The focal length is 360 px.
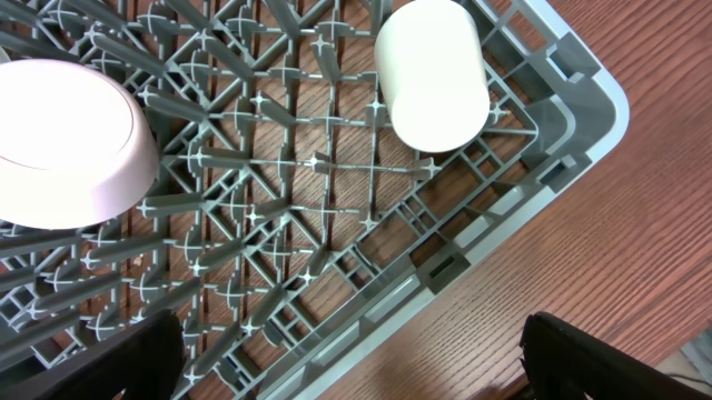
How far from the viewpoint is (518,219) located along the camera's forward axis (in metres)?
0.218

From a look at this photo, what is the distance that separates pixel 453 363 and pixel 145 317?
0.848 ft

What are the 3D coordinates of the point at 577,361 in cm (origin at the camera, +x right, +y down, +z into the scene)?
(4.6, 3.3, 7.3)

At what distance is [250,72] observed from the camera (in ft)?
0.997

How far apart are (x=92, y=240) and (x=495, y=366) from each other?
0.383m

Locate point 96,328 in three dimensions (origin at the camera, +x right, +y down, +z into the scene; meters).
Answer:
(-0.217, 0.110, 0.301)

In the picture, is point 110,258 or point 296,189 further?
point 296,189

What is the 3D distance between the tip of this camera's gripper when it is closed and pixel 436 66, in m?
0.162

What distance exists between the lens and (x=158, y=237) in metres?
0.315

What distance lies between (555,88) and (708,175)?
192 mm

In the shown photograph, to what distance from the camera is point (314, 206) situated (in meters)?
0.323

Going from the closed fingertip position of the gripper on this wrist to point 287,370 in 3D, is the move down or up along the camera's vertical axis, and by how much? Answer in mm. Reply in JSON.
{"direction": "down", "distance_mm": 100}

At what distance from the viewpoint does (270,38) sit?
315 mm

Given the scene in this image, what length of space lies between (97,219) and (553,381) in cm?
28.6

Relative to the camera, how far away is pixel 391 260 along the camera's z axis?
0.323 meters

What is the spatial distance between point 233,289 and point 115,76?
0.211m

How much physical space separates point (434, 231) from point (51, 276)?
0.346 metres

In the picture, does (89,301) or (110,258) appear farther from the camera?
(89,301)

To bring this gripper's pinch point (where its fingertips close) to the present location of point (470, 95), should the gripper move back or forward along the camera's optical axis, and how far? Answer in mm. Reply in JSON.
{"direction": "forward", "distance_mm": 108}

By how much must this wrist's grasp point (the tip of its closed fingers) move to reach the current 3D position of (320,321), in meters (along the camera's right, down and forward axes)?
(-0.029, 0.077, 0.233)

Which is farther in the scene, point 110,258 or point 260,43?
point 260,43

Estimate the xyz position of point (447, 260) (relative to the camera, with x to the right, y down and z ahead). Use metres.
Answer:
(0.064, 0.042, 0.243)

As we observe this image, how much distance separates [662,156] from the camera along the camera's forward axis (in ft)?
1.030

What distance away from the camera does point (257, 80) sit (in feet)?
1.049

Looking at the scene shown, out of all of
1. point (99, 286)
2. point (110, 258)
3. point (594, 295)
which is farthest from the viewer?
point (594, 295)

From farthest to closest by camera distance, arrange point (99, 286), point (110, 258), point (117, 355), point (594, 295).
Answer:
point (594, 295), point (99, 286), point (110, 258), point (117, 355)

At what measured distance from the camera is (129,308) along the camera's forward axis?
0.337 meters
